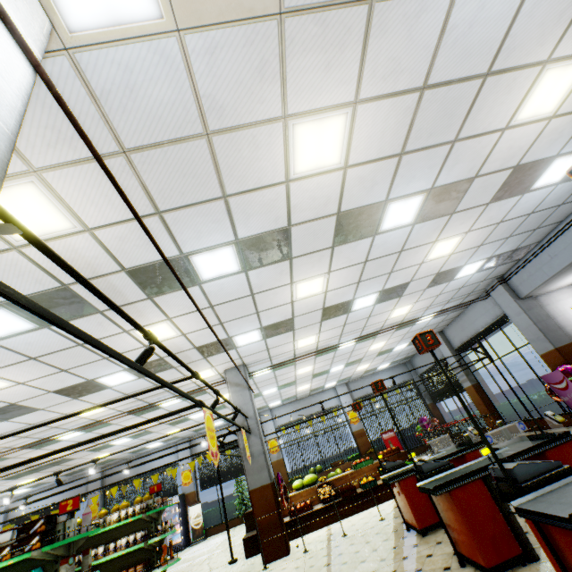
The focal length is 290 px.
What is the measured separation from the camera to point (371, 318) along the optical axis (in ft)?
32.3

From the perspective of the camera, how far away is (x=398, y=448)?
33.8 ft

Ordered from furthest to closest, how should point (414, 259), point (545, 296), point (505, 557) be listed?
1. point (545, 296)
2. point (414, 259)
3. point (505, 557)

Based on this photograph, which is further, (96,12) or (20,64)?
(96,12)

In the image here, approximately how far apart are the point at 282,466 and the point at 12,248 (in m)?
17.0

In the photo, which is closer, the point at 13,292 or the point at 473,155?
the point at 13,292

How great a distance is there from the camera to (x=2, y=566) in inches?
164

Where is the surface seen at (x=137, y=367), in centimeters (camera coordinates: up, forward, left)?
(-72, 251, 131)

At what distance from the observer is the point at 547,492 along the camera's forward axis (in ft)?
7.80

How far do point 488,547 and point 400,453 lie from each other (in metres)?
7.42

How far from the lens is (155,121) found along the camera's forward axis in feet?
9.46

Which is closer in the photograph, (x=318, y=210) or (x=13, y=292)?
(x=13, y=292)

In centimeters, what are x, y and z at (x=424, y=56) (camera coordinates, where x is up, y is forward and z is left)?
(254, 317, -153)

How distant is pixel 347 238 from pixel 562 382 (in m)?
7.82

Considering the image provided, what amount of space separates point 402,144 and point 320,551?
8.44 metres

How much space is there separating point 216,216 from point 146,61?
1.91m

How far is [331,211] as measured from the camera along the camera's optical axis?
4.77 meters

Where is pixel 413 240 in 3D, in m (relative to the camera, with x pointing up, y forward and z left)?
(1.01, 6.39, -2.85)

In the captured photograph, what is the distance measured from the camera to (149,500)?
309 inches

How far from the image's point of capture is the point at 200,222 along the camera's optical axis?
13.5ft

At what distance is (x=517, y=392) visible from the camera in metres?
25.9

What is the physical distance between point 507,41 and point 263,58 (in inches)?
115

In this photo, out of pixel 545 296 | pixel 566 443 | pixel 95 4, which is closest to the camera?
pixel 95 4
